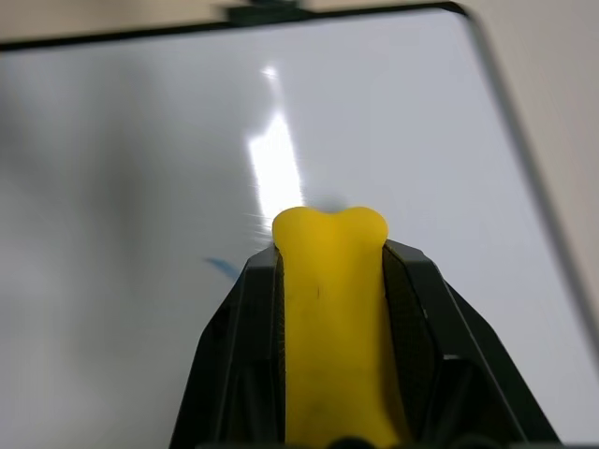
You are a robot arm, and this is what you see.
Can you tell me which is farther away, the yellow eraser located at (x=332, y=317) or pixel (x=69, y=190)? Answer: pixel (x=69, y=190)
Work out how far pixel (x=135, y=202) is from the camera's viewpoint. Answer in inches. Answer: 4.5
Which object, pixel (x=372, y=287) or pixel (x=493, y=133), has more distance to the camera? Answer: pixel (x=493, y=133)
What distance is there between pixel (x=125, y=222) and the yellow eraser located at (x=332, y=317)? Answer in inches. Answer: 2.8
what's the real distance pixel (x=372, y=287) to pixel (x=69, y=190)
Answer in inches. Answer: 3.7
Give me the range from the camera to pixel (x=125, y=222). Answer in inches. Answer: 4.4
